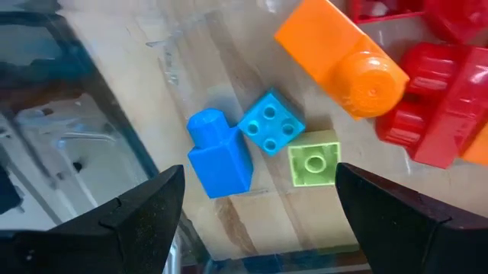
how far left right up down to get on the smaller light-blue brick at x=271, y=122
Right 0.7 cm, then up 0.7 cm.
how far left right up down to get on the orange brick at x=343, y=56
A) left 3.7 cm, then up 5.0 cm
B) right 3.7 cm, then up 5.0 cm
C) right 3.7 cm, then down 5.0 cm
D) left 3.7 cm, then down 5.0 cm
B
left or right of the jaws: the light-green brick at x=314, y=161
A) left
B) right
B
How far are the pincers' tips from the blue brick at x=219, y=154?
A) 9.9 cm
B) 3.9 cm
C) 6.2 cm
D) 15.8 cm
C
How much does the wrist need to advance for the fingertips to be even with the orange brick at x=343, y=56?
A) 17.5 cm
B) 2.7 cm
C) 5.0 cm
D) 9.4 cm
B
